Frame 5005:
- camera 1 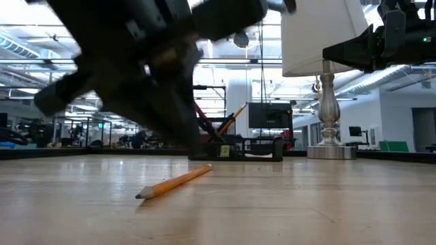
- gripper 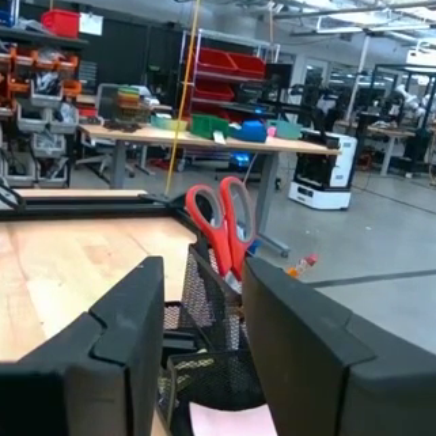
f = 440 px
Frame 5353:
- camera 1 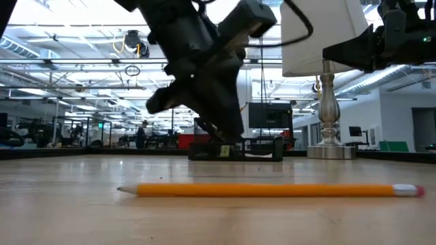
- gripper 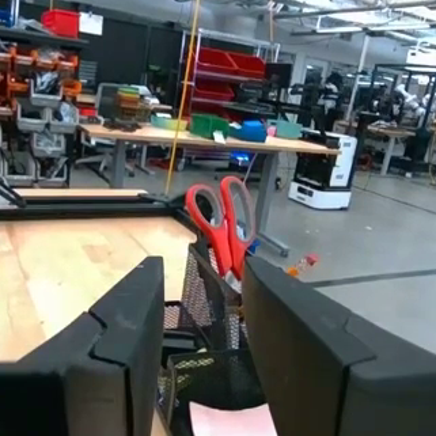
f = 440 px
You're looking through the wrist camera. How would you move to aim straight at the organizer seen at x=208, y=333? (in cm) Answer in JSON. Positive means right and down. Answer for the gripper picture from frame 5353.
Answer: {"right_cm": 3.3, "down_cm": 19.6}
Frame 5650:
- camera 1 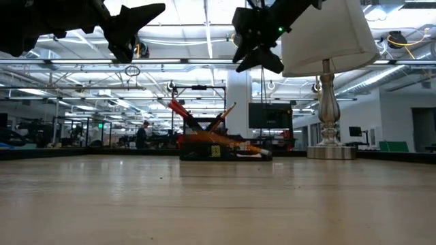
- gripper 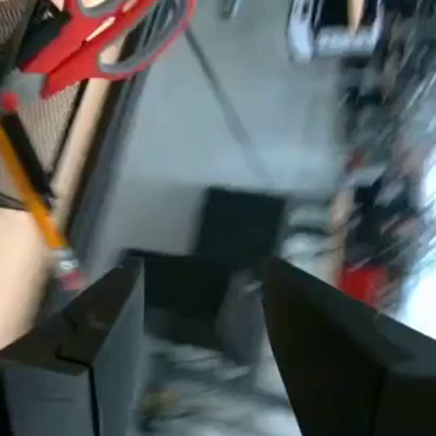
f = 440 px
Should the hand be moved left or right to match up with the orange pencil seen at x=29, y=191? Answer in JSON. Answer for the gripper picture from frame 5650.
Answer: {"answer": "left"}
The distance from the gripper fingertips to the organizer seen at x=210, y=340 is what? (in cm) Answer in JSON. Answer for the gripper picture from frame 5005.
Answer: {"answer_cm": 30.6}
